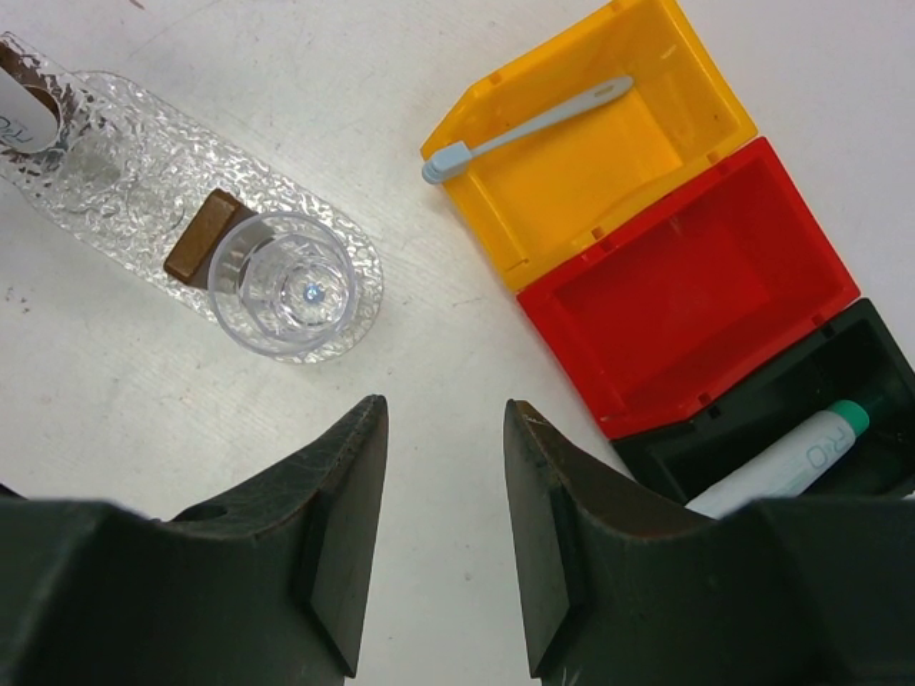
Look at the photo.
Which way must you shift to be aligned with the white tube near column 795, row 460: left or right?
Right.

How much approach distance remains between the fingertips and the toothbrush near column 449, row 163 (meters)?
About 0.228m.

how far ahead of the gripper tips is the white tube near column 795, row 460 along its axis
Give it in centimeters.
About 10.4cm.

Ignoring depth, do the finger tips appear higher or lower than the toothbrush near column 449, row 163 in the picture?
Lower.

